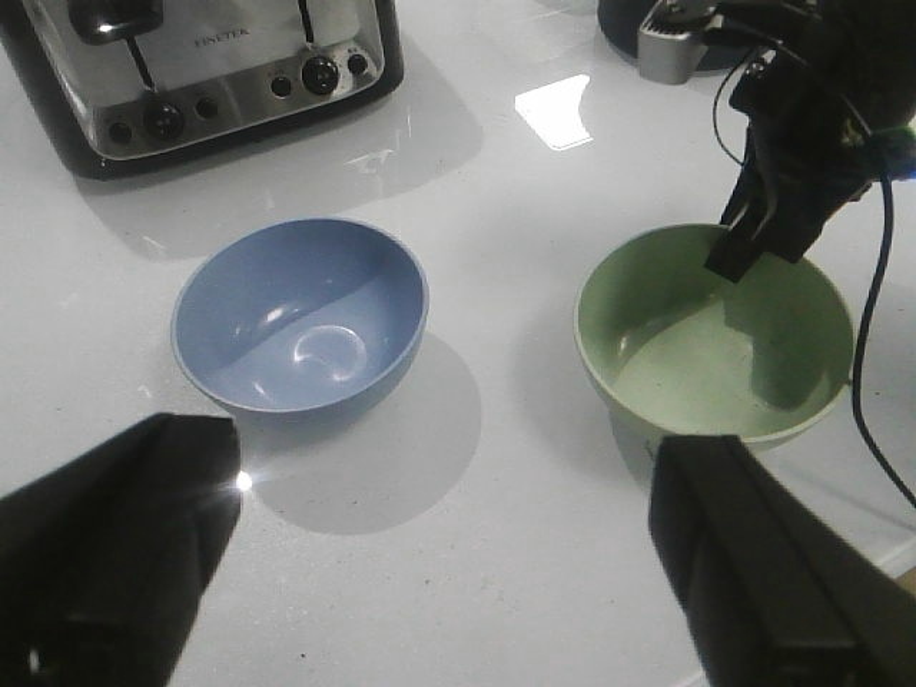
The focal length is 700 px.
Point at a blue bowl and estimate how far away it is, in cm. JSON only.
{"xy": [299, 317], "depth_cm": 42.9}
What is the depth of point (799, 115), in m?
0.310
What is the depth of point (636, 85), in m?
0.585
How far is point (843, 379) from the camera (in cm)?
33.1
